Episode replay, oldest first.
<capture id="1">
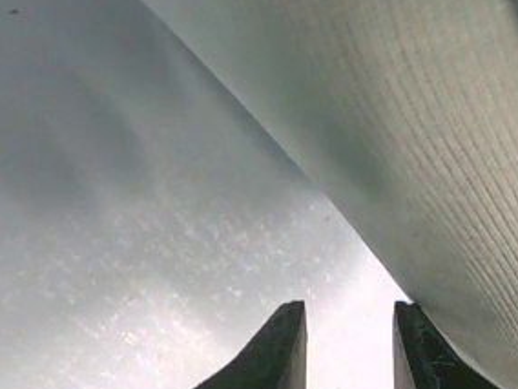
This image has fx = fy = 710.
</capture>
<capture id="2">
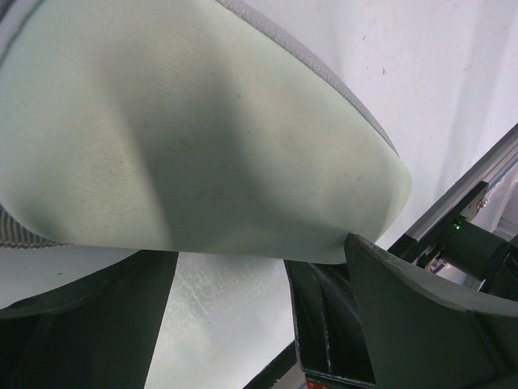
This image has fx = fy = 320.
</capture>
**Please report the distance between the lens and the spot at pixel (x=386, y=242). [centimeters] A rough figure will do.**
about 33 cm

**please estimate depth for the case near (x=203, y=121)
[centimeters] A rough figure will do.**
about 10 cm

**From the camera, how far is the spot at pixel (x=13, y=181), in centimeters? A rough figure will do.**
about 8 cm

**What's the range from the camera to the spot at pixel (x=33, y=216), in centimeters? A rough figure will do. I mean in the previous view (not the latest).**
about 14 cm

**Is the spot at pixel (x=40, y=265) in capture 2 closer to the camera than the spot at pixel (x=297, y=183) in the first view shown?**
yes

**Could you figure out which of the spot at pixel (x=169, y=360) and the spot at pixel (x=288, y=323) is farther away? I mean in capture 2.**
the spot at pixel (x=288, y=323)

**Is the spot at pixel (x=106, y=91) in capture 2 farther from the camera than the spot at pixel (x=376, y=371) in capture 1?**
no

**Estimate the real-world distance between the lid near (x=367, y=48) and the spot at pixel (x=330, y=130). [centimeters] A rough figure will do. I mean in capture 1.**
about 2 cm

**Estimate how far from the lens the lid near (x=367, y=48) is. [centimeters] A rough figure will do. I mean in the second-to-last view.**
about 8 cm

